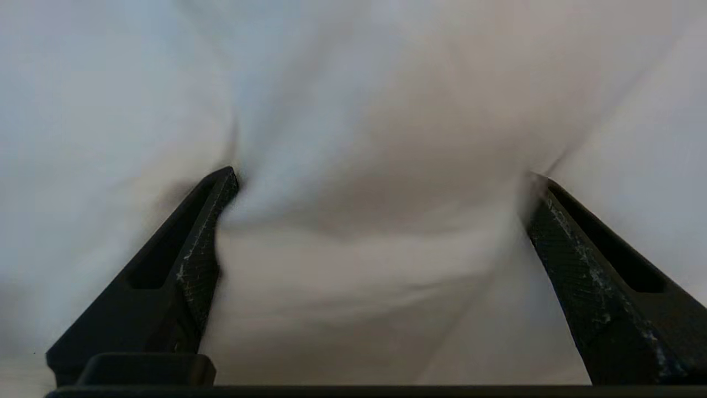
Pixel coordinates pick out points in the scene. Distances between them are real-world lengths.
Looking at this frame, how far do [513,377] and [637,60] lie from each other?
11.2 centimetres

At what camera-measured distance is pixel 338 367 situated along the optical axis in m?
0.11

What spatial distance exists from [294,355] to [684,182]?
0.14 m

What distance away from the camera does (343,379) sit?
0.379 feet

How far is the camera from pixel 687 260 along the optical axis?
0.397 feet

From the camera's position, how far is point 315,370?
0.11 metres

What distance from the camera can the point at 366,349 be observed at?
11.3 cm

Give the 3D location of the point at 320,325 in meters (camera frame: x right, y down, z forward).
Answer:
(-0.011, 0.039, 0.111)

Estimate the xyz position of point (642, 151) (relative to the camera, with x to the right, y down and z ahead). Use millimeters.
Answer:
(97, -16, 119)

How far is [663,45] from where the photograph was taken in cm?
11.8

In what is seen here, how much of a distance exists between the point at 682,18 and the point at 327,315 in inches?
6.02

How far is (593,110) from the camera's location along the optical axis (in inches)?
4.61

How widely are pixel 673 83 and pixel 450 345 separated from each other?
11.5 cm

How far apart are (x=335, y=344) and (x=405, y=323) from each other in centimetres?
2.3

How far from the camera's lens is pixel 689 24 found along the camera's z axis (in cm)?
11.9

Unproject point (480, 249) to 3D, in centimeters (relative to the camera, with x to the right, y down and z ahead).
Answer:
(4.0, 1.6, 11.3)

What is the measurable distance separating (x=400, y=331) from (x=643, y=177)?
97 millimetres

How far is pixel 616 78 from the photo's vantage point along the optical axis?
0.12m
